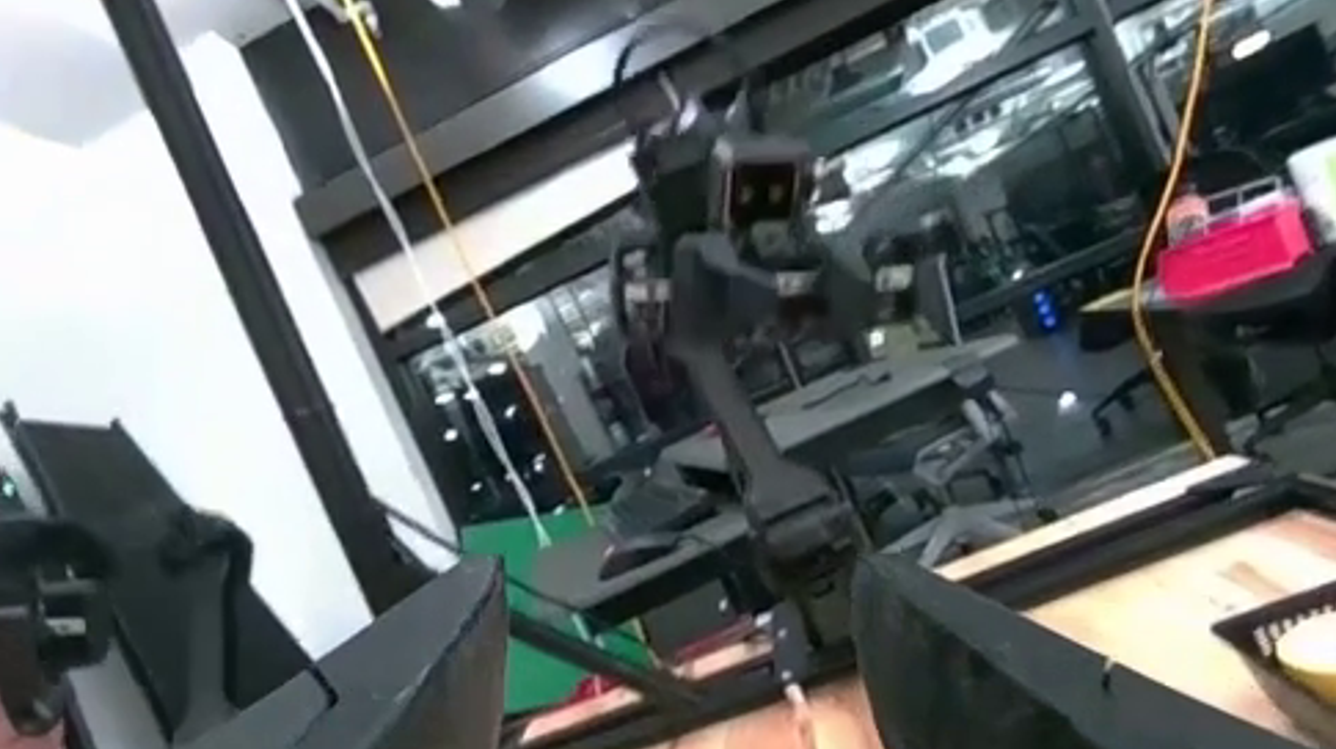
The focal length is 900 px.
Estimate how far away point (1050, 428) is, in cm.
368.7
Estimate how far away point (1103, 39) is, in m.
3.702
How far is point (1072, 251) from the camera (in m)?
3.767
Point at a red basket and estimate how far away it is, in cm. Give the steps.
Pixel: (1257, 240)
Endpoints: (1220, 216), (1244, 283)
Size in pixels = sqrt((1244 - 1220)^2 + (283 - 216)^2) = 71 px
Real size ≈ 19.0 cm
Depth = focal length * real size / size in pixels = 900 * 19.0 / 71 = 240.8 cm
